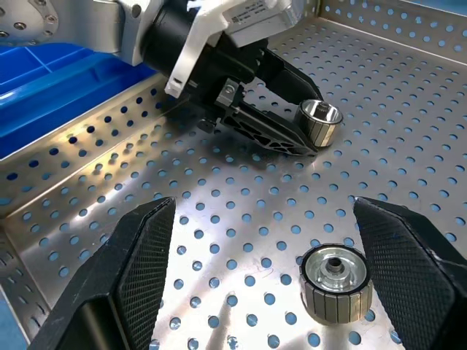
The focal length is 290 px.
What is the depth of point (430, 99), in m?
0.250
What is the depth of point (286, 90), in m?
0.232
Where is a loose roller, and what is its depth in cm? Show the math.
Position in the image: (336, 291)
Endpoints: (334, 244), (338, 323)
Apparent span = √((338 − 334)² + (323 − 244)²) = 79 px
Real span ≈ 4.0 cm
Distance from the camera = focal length × real span / apparent span = 290 × 4.0 / 79 = 14.7 cm
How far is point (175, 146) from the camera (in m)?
0.234
